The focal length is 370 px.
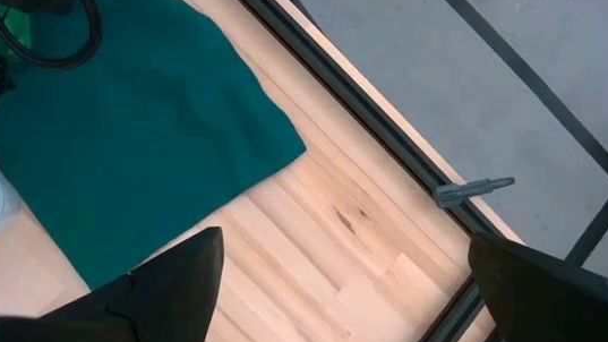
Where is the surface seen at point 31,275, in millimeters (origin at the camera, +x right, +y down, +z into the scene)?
(-226, 87, 304)

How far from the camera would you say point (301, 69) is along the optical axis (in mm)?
379

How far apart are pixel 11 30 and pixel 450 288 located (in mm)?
459

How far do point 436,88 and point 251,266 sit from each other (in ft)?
4.086

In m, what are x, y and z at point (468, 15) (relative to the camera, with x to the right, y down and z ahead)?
(0.653, -0.617, 1.464)

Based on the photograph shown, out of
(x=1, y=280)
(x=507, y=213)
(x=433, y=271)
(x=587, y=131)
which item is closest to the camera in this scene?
(x=1, y=280)

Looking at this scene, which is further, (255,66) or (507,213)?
(507,213)

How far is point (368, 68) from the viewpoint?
135.1 centimetres

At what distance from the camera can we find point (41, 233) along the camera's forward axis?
311 mm

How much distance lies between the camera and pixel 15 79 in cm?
32.4

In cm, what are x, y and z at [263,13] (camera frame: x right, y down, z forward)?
(-4.0, -15.7, 37.1)

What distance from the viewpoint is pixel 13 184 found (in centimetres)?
31.2

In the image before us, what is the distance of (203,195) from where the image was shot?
1.107 ft

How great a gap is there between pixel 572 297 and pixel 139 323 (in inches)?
3.19

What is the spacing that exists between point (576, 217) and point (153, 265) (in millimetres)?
1723

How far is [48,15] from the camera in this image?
336mm

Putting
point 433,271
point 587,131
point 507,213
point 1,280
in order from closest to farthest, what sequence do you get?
1. point 1,280
2. point 433,271
3. point 507,213
4. point 587,131

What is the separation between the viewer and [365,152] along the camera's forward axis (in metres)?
0.377

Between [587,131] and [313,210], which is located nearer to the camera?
[313,210]

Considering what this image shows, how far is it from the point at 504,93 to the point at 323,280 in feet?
4.568

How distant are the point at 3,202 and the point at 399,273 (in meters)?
0.332

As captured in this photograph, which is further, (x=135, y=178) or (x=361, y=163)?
(x=361, y=163)

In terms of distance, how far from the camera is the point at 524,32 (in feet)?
4.926
